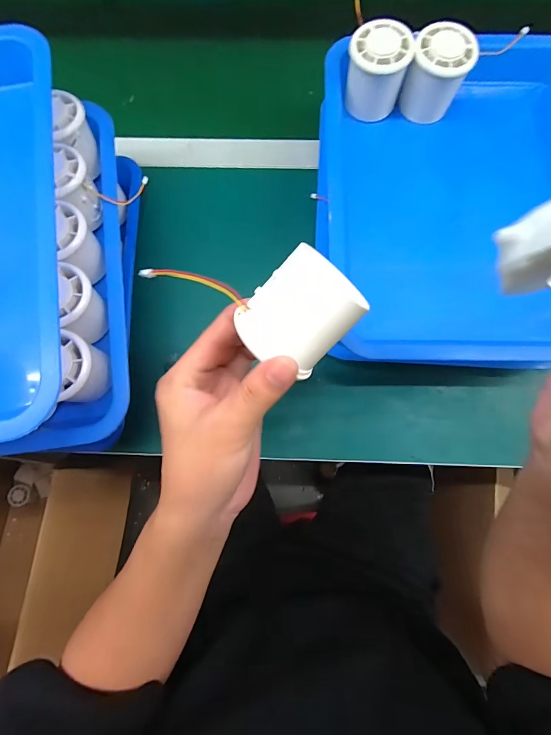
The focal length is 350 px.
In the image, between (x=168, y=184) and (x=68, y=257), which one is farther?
(x=168, y=184)

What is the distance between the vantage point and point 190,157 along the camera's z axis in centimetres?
42.6

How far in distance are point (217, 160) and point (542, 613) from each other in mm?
518

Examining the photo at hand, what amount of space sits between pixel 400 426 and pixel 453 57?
0.348 meters

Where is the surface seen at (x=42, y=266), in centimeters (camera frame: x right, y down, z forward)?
(-16.1, -7.0, 24.0)

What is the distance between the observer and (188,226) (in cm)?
43.8

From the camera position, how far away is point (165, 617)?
24.5cm

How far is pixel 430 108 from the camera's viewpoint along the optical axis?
1.125ft

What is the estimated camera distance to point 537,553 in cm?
20.5

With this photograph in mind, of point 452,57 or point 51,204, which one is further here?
point 452,57

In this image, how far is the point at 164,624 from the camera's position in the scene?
0.247 metres

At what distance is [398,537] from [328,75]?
562mm

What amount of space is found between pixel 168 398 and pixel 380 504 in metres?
0.434

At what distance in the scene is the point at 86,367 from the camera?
0.902 ft

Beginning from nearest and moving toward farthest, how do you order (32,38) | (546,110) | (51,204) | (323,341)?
1. (323,341)
2. (51,204)
3. (32,38)
4. (546,110)

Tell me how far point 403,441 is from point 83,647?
1.082 ft

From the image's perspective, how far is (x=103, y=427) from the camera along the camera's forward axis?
11.41 inches

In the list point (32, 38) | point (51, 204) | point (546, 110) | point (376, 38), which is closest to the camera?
point (51, 204)

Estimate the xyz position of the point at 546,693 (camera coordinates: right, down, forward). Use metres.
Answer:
(0.182, 0.219, 0.234)

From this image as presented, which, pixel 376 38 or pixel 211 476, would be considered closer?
pixel 211 476

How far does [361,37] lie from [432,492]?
23.47 inches

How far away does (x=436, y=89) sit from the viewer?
1.069 feet

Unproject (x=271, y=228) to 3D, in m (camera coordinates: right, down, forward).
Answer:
(-0.006, -0.179, 0.449)
